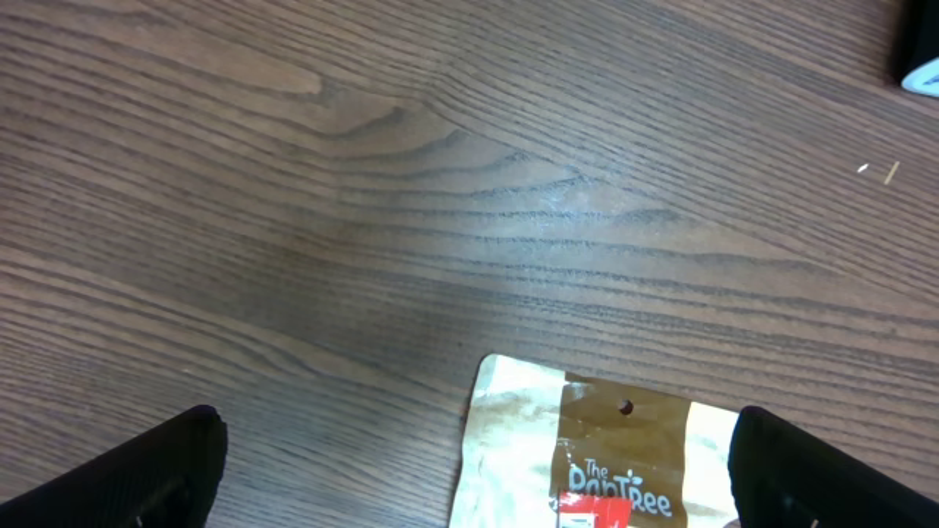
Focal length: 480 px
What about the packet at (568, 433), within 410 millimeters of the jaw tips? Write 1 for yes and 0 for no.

1

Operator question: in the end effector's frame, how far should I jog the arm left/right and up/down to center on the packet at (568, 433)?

right: 50 millimeters; down: 114 millimeters

